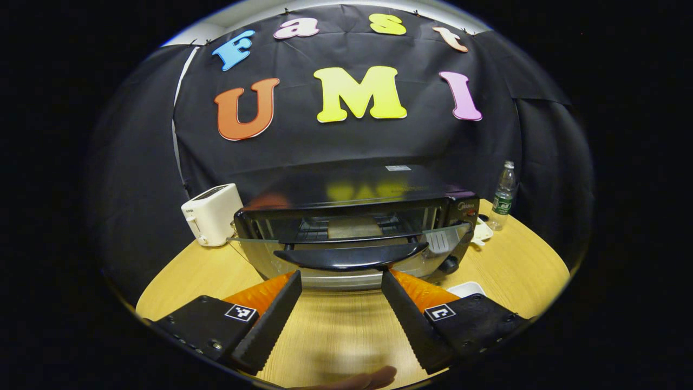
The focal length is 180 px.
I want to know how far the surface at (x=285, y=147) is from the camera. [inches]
22.5in
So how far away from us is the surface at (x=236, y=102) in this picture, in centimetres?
48.6cm
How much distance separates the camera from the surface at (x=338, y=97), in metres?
0.527m
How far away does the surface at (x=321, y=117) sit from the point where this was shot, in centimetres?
54.6cm
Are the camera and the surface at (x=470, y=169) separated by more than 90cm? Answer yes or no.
no
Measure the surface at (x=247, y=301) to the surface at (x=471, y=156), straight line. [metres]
0.821m
